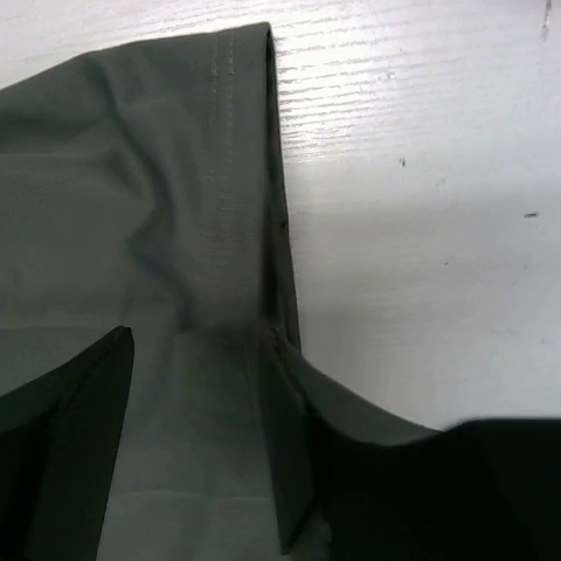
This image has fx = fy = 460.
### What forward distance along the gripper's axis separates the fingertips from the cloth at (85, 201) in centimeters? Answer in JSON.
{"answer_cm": 7.5}

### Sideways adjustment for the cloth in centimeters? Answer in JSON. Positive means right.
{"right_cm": -5.1}

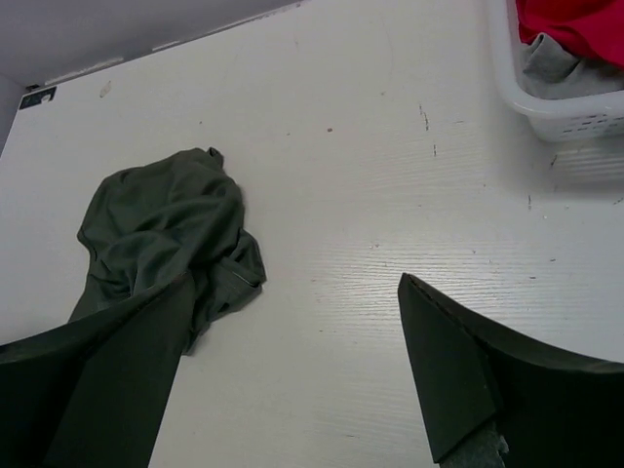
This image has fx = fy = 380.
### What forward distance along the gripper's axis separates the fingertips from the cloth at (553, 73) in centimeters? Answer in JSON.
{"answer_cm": 24.3}

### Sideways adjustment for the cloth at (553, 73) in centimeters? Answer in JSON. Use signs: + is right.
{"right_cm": 21.7}

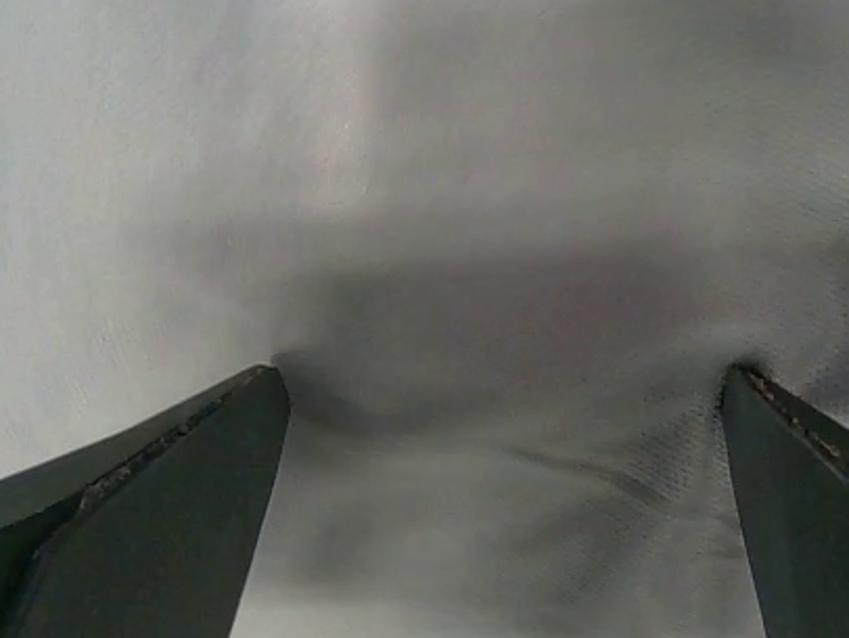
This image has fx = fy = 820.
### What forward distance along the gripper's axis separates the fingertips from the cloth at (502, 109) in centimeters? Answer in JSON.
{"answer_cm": 2.5}

